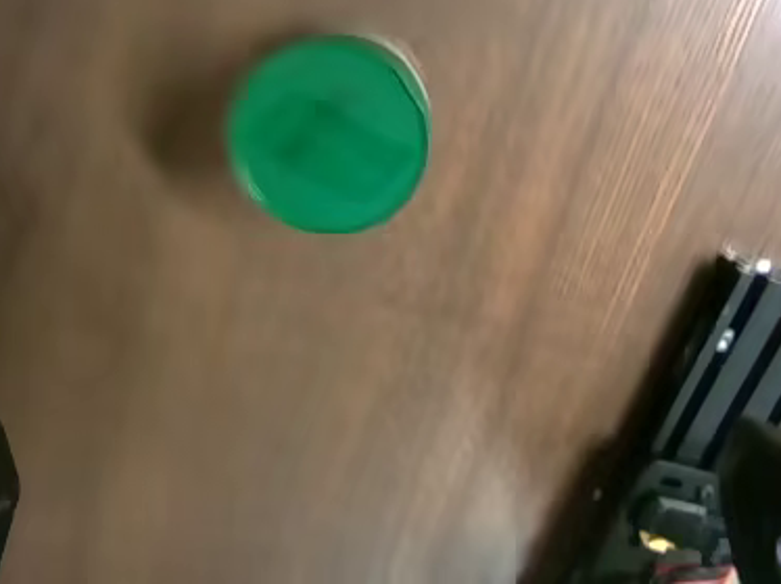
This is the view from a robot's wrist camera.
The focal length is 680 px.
Distance from the jaw tips to the green-lidded jar seen at <328, 113> along the approach axis?
Answer: 5.5 in
Which way should the end effector shift to line up with the green-lidded jar seen at <328, 113>, left or right?
Answer: left
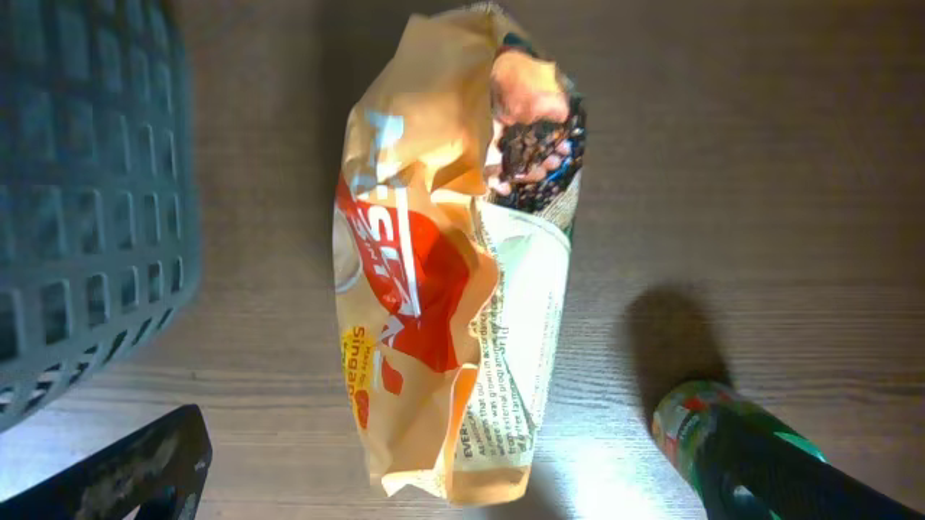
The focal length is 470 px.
Distance from the jaw tips to the packet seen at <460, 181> along the approach axis?
Answer: 4.3 in
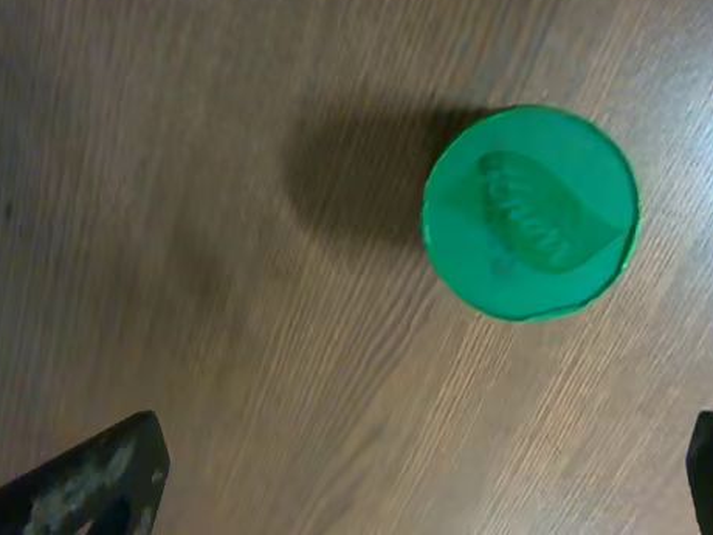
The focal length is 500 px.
Distance from the jaw tips to the green-lidded jar along the approach axis?
Answer: 2.8 in
